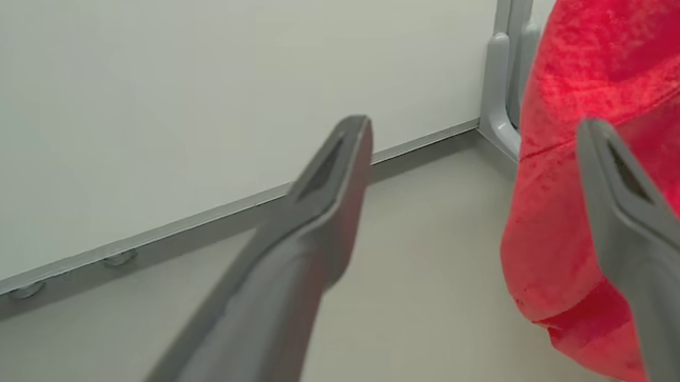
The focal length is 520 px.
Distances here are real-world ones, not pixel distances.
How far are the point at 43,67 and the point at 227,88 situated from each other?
185 mm

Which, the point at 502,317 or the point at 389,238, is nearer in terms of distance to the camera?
the point at 502,317

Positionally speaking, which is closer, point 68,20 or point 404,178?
point 68,20

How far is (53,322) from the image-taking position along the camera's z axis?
2.248 feet

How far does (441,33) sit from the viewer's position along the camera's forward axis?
743 millimetres

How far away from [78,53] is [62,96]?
0.174 feet

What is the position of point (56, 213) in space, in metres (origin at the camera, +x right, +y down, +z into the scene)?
(-0.327, 0.024, 0.690)

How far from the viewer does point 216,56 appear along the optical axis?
64.4cm

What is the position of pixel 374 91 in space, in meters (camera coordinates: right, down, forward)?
(0.051, -0.146, 0.760)

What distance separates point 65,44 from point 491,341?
564 mm

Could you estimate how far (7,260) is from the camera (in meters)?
0.702

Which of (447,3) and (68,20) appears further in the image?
(447,3)

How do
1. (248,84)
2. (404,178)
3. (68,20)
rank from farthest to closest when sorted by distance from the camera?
1. (404,178)
2. (248,84)
3. (68,20)

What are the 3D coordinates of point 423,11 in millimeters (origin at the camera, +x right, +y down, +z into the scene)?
(115, -254, 709)

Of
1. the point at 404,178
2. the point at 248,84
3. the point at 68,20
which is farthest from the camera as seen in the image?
the point at 404,178

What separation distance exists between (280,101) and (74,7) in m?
0.248

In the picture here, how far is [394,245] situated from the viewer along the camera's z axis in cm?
74.2

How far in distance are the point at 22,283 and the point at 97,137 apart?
22.0cm

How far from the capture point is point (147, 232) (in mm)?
757

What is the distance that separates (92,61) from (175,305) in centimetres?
30.0

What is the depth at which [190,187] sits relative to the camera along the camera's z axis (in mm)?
740

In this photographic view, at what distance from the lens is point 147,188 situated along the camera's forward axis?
718 mm

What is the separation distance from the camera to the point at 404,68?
2.477 ft
